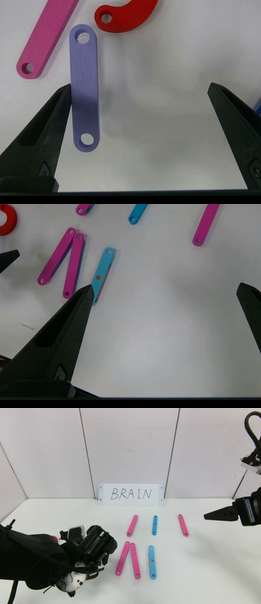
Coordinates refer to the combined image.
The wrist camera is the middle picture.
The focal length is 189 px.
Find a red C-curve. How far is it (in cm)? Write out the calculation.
Pixel: (8, 219)
Edge pixels: (1, 235), (11, 206)
Size in the image = sqrt((11 - 1)^2 + (235 - 206)^2) = 31 px
Real size: about 6.4 cm
Depth = focal length * real size / size in the image = 189 * 6.4 / 31 = 39.0 cm
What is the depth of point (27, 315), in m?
0.382
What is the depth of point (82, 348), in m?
0.358
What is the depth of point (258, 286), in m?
0.320
